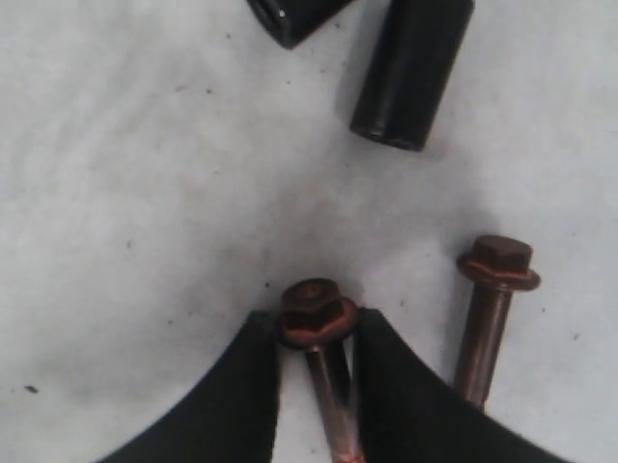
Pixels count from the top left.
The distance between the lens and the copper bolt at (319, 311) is 0.11 metres.
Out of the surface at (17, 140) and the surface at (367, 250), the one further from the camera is the surface at (367, 250).
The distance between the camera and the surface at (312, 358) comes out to 0.12 metres.
